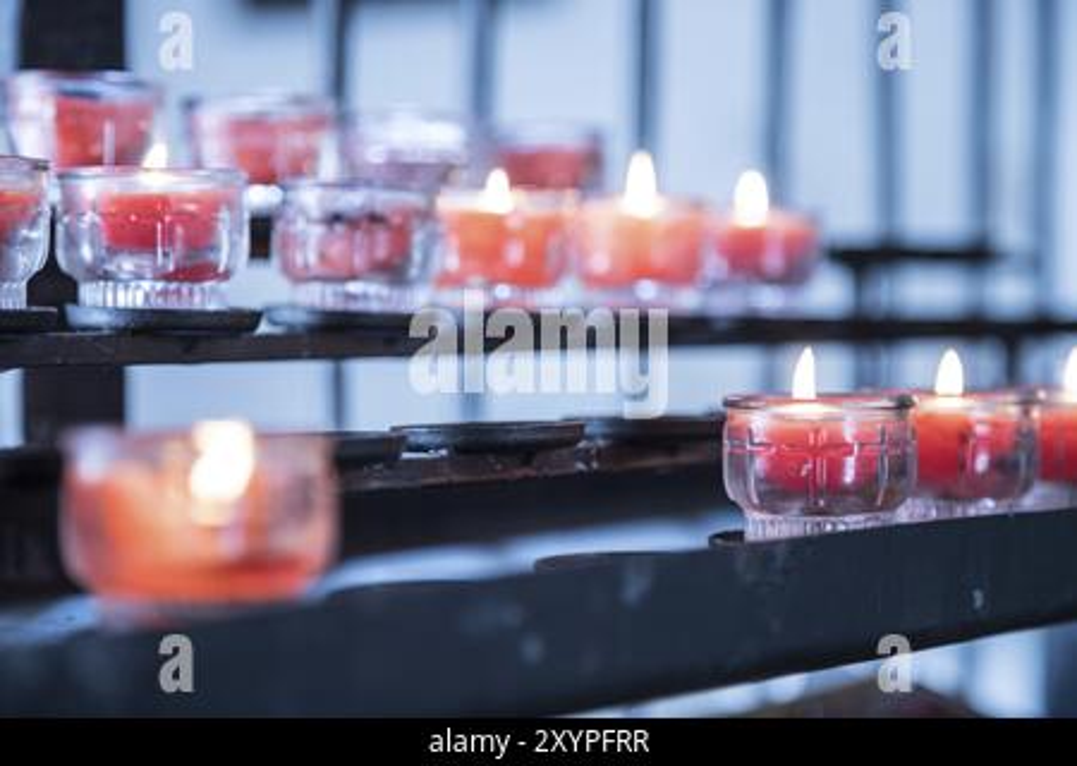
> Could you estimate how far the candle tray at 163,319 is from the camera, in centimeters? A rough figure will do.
89 centimeters
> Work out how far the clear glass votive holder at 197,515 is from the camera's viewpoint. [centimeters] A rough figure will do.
67 centimeters
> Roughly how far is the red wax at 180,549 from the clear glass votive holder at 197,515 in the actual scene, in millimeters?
9 millimeters
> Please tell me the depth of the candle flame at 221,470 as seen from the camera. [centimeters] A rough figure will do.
66 centimeters
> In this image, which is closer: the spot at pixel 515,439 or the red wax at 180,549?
the red wax at 180,549
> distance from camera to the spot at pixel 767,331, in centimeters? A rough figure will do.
120 centimeters
